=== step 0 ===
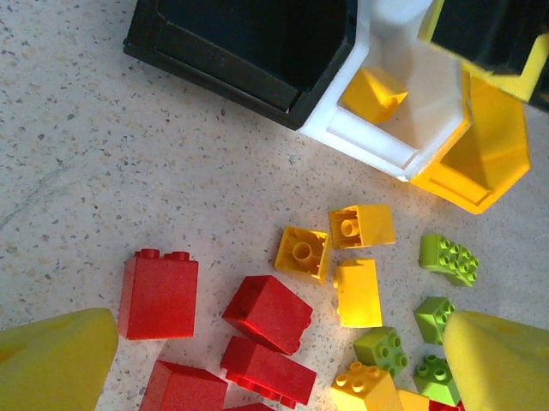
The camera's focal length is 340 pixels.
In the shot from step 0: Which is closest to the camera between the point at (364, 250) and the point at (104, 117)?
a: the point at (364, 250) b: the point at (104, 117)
b: the point at (104, 117)
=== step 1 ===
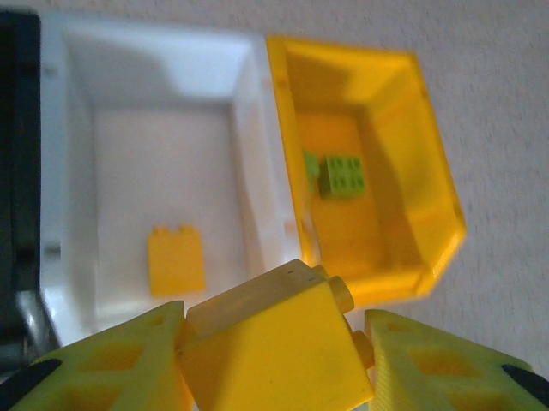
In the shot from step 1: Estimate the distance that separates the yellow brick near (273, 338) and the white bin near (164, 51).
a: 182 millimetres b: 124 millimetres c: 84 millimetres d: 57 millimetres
a: 182 millimetres
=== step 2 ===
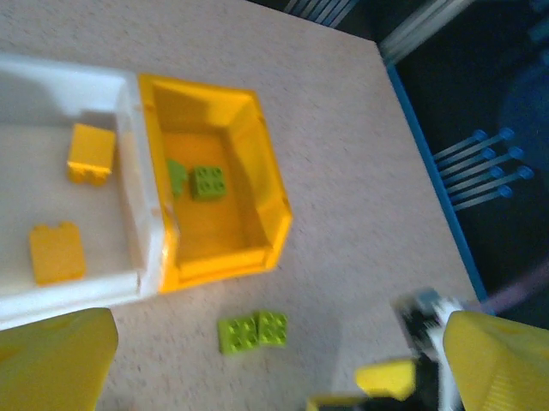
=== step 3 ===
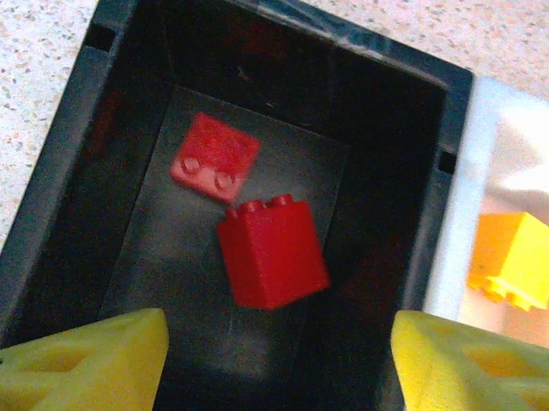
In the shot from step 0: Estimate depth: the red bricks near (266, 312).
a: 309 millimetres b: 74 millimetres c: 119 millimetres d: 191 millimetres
d: 191 millimetres
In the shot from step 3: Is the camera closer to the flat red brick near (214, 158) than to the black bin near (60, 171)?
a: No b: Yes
a: No
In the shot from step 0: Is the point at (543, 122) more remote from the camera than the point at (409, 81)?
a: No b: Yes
b: Yes
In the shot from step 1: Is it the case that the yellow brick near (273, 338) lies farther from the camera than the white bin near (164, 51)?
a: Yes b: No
b: No
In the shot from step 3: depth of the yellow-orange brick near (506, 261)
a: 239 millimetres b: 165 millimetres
b: 165 millimetres
